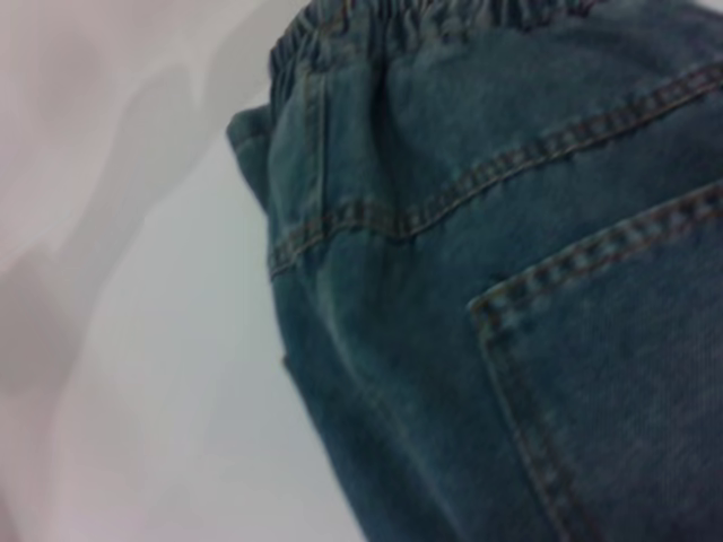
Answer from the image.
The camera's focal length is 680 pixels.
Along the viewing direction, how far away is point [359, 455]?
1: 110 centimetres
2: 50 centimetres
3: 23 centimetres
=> 3
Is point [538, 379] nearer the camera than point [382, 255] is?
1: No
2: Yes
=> 2
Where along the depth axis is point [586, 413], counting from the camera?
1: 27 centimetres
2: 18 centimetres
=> 2
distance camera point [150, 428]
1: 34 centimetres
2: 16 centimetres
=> 1
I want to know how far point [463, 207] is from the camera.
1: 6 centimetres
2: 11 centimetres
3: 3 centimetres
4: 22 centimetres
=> 4
